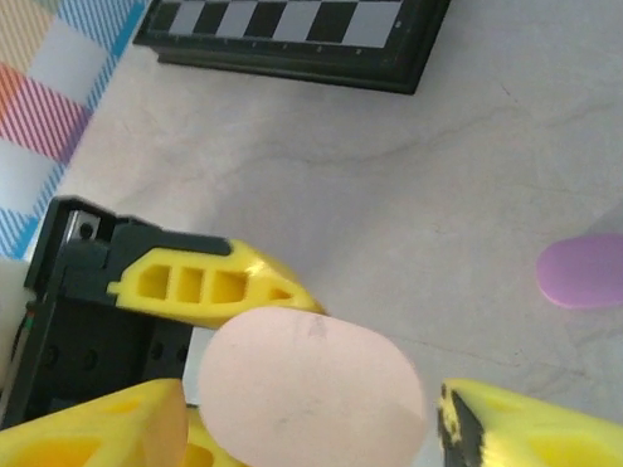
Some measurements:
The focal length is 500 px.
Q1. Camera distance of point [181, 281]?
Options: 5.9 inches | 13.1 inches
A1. 5.9 inches

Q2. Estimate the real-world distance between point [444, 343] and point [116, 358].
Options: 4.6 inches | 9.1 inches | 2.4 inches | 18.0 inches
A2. 9.1 inches

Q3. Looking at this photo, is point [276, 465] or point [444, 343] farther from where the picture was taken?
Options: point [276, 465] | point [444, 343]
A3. point [444, 343]

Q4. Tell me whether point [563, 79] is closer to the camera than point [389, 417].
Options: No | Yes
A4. No

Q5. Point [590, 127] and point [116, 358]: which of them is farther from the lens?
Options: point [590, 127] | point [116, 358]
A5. point [590, 127]

